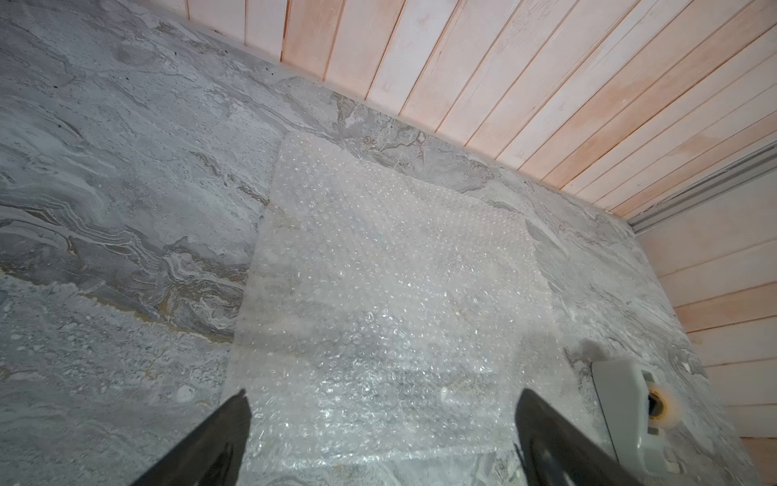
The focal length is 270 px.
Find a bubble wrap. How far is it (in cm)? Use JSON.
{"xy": [395, 301], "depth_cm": 28.2}
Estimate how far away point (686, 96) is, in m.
0.45
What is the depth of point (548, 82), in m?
0.43
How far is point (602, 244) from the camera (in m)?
0.54
